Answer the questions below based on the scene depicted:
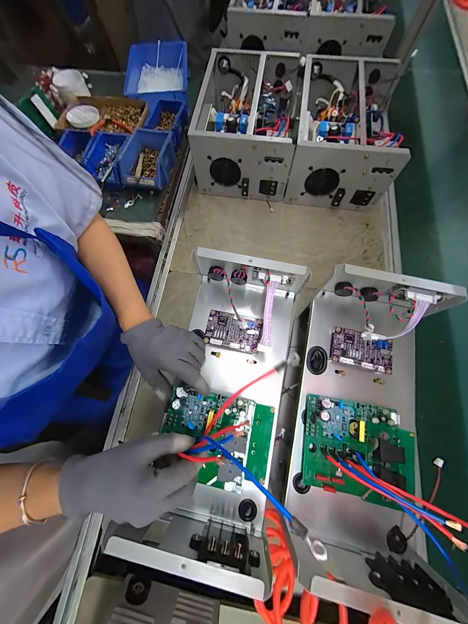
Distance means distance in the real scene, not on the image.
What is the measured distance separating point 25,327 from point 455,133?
139.5 cm

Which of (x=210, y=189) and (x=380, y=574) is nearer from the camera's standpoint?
(x=380, y=574)

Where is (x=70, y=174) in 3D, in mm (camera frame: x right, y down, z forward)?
(-195, -163, 264)

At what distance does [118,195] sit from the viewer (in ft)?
2.31

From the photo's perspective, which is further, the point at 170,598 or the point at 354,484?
the point at 170,598

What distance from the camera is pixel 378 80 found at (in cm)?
65.0

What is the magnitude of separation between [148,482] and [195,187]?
0.73 metres

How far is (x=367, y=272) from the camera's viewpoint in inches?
12.24

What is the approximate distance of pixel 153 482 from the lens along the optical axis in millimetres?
225

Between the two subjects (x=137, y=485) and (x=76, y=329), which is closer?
(x=137, y=485)

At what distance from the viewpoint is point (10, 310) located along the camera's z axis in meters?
0.20

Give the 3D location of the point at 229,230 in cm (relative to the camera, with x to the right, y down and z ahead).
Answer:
(-1.4, -24.7, 67.1)

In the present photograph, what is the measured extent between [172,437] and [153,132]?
2.671 feet

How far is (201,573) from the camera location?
216mm

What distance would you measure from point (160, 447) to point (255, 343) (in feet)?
0.64

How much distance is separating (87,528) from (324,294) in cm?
66.9

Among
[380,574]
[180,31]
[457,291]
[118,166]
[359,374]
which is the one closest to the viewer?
[380,574]

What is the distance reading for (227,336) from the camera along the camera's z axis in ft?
1.23

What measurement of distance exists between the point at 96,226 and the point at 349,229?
652mm

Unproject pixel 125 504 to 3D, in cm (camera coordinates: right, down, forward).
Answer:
(-10.8, 19.2, 22.2)

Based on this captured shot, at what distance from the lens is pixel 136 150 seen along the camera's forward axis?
70.3cm

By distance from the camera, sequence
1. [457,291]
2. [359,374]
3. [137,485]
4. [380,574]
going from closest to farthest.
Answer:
[137,485], [380,574], [457,291], [359,374]

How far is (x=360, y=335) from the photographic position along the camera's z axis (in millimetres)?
368
